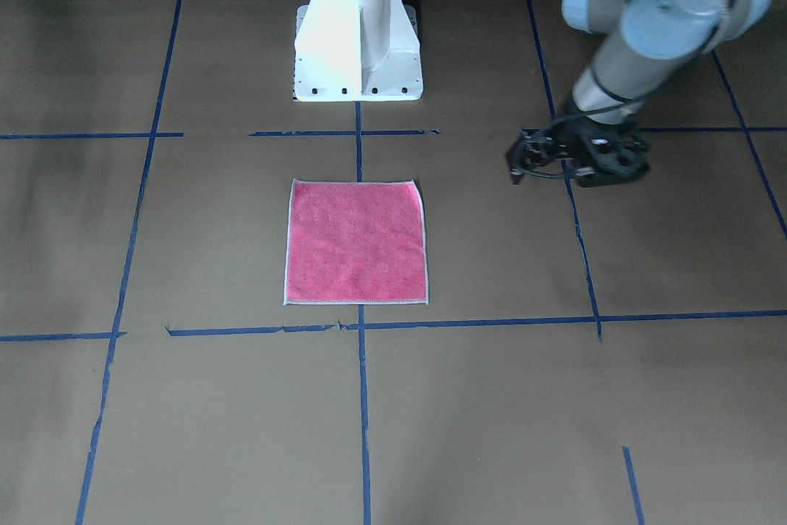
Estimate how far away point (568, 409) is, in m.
0.794
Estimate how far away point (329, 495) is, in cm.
72.8
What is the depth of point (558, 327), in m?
0.849
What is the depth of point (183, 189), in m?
0.925
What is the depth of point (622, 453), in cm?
76.5
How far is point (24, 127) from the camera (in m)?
0.968
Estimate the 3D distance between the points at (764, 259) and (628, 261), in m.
0.257
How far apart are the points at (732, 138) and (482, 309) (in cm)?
66.0
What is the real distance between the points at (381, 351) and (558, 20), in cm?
87.3
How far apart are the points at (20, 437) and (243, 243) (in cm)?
43.6
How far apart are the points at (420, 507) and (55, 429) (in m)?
0.555
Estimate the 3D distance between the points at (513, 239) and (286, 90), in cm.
54.6
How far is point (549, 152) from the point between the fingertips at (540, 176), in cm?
9.2
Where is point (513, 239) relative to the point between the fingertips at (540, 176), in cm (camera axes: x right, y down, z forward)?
-0.6, 8.7, 15.2
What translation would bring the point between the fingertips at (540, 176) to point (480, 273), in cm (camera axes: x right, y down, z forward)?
-7.1, 14.9, 11.9
